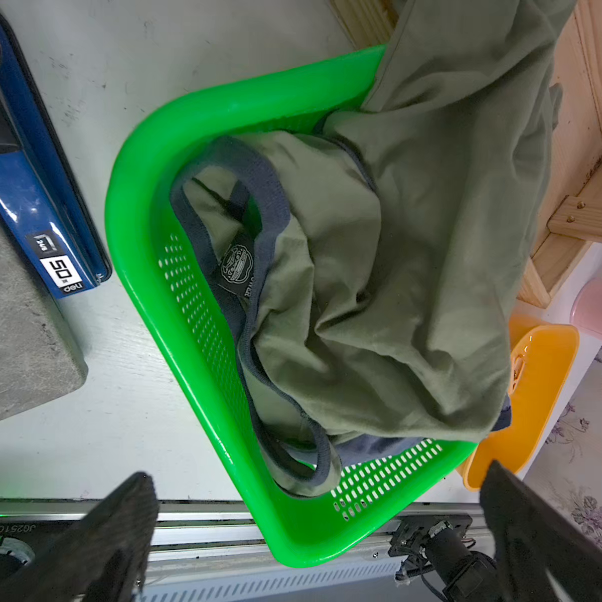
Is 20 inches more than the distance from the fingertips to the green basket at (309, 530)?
Yep.
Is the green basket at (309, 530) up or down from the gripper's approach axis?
Down.
